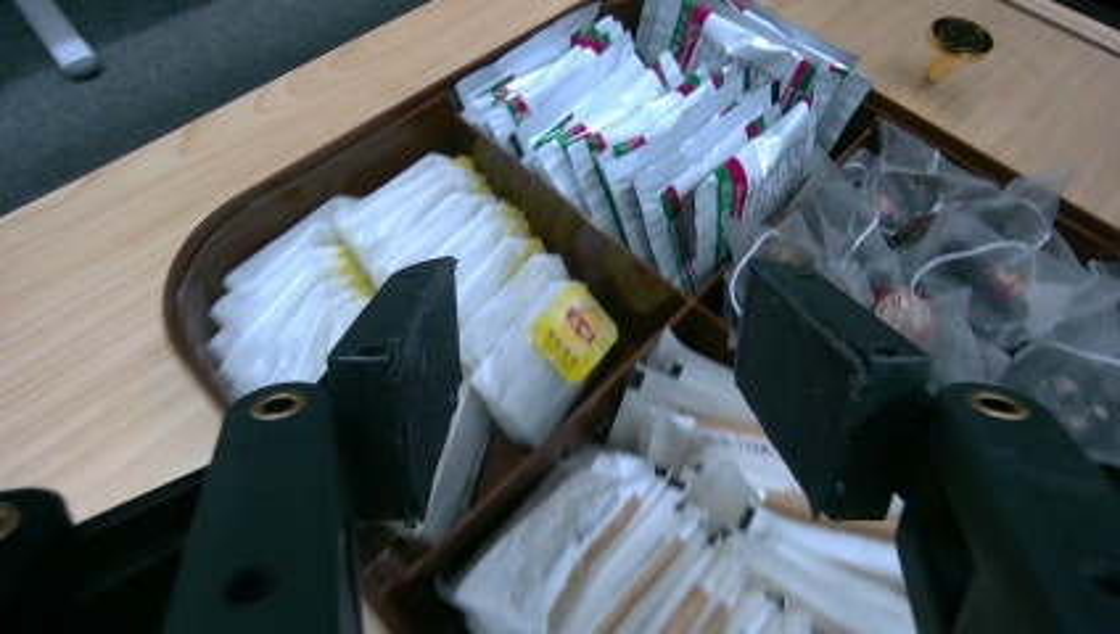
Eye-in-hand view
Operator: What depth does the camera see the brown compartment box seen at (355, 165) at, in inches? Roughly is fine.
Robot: 8in.
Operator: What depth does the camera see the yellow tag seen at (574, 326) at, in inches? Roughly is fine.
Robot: 8in.
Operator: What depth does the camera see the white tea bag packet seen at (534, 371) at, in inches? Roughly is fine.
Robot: 8in.
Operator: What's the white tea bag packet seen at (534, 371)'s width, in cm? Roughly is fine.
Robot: 3cm.
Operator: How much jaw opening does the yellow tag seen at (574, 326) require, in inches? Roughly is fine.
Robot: 1in.
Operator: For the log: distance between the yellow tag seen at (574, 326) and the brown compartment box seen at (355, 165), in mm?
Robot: 101mm.
